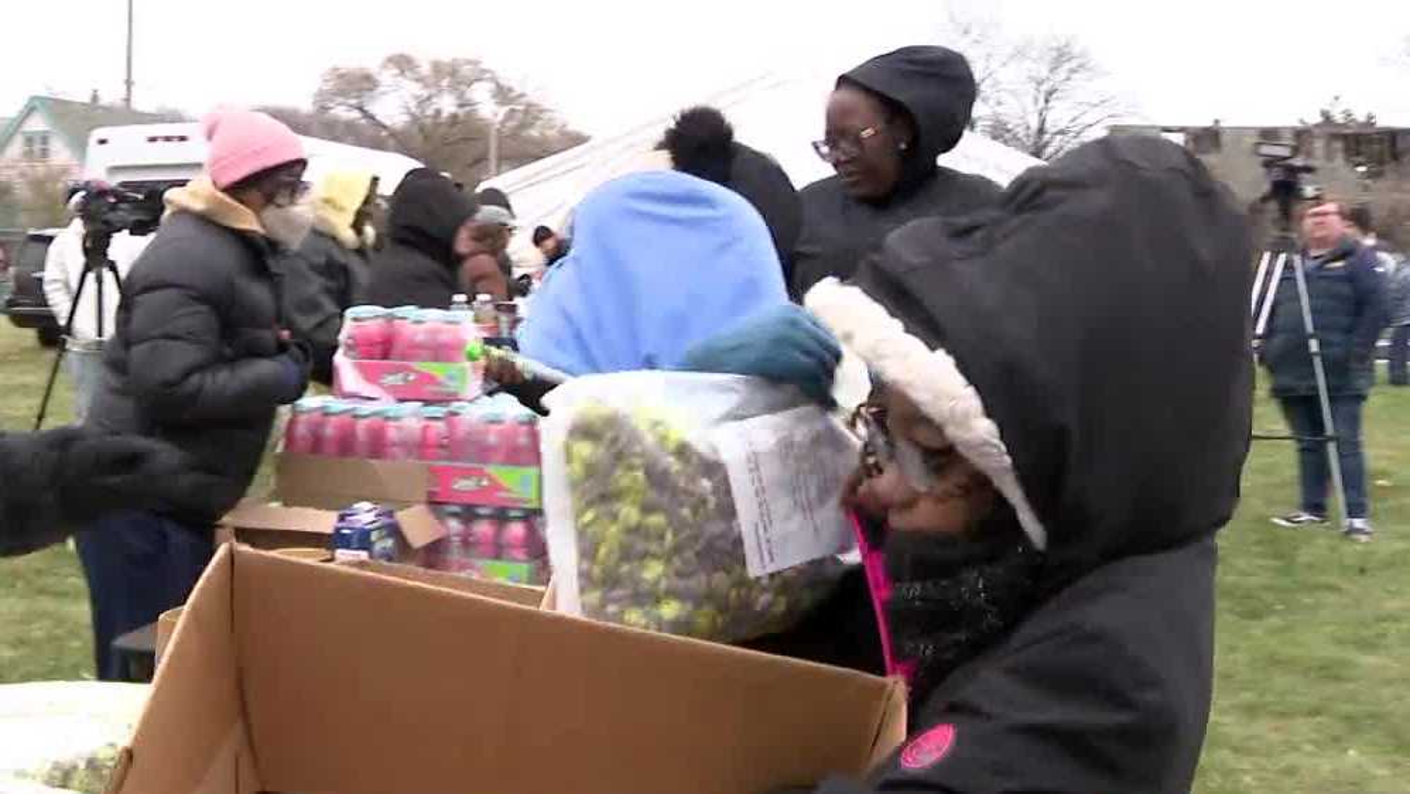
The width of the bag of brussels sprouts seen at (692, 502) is 0.36 metres.
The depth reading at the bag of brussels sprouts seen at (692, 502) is 3.15 metres.
